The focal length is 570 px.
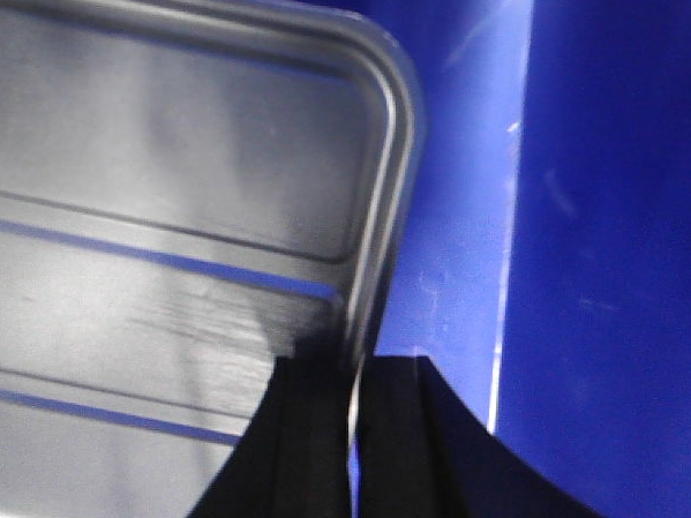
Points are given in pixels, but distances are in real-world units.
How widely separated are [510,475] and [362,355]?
0.042 m

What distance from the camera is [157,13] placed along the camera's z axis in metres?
0.096

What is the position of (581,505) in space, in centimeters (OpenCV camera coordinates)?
(2.8, 2.9, 6.9)

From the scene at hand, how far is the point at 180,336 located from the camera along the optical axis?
126 millimetres

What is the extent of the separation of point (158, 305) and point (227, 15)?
62 mm

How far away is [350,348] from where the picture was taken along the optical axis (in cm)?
11.3

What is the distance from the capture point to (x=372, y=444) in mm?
89

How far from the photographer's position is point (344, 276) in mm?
114

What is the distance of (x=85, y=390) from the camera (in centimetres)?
13.3

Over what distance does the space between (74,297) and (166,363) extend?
0.024 m

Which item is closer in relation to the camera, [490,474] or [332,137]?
[490,474]

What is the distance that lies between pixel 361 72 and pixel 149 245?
5.5 cm

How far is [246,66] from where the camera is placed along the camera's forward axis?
0.101 meters

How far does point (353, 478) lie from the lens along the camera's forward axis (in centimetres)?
8.5

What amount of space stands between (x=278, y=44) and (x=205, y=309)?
57 mm

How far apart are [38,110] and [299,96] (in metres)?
0.049

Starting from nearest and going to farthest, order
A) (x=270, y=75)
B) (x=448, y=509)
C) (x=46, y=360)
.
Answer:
(x=448, y=509), (x=270, y=75), (x=46, y=360)

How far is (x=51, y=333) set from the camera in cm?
12.8

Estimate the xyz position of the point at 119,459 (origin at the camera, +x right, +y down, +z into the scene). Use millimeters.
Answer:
(-54, 48, 139)

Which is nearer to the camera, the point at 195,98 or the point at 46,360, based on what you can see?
the point at 195,98

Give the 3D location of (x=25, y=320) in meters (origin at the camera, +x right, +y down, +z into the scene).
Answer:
(-0.070, 0.013, 0.127)

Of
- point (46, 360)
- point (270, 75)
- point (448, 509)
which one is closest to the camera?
point (448, 509)

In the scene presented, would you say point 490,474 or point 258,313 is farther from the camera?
point 258,313
